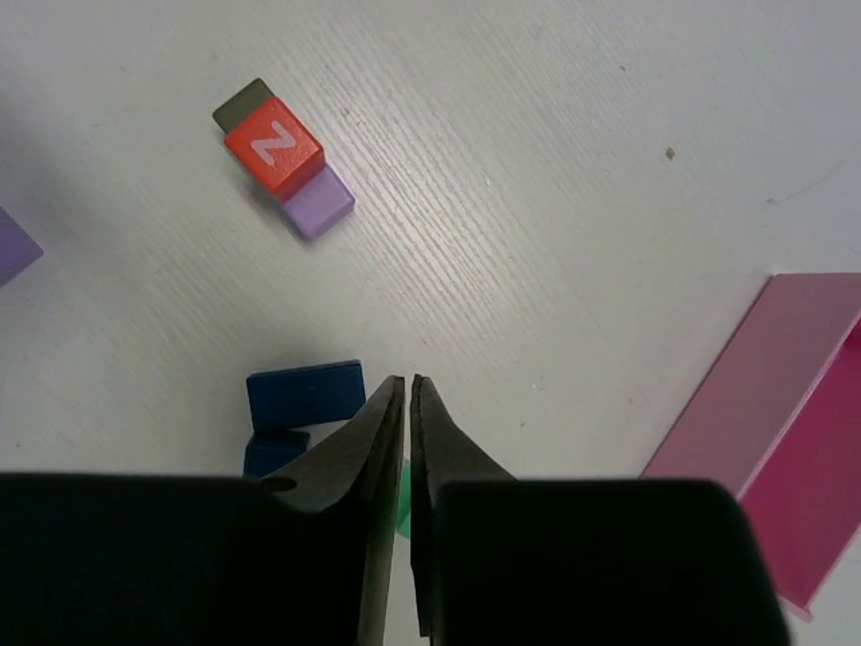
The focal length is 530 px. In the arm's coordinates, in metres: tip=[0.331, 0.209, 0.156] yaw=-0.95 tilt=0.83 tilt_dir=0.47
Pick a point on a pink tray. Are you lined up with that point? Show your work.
Pink tray: pixel (770, 427)
Going straight down, the gripper lands at: (379, 341)
Error right in the image ~ 0.192 m
Error up in the image ~ -0.040 m
Image right, in the arm's axes = (cos(yaw), sin(yaw)) = (cos(-0.95), sin(-0.95)) = (0.582, -0.813)
Image up, in the arm's axes = (-sin(yaw), cos(yaw)) = (0.813, 0.582)
Move = error right * image right + error up * image up = 0.192 * (0.582, -0.813) + (-0.040) * (0.813, 0.582) = (0.079, -0.179) m
Goal = tip + move = (0.331, 0.209) + (0.079, -0.179) = (0.410, 0.030) m
Length of the move = sqrt(0.079**2 + (-0.179)**2) = 0.196 m
Lined up (within 0.02 m)? 0.196 >= 0.02, so no
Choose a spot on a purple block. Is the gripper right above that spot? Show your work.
Purple block: pixel (324, 201)
Going straight down, the gripper lands at: (379, 341)
Error right in the image ~ -0.027 m
Error up in the image ~ 0.070 m
Image right, in the arm's axes = (cos(yaw), sin(yaw)) = (cos(-0.95), sin(-0.95)) = (0.582, -0.813)
Image up, in the arm's axes = (-sin(yaw), cos(yaw)) = (0.813, 0.582)
Move = error right * image right + error up * image up = -0.027 * (0.582, -0.813) + 0.070 * (0.813, 0.582) = (0.041, 0.063) m
Goal = tip + move = (0.331, 0.209) + (0.041, 0.063) = (0.372, 0.272) m
Length of the move = sqrt(0.041**2 + 0.063**2) = 0.075 m
Lined up (within 0.02 m)? 0.075 >= 0.02, so no
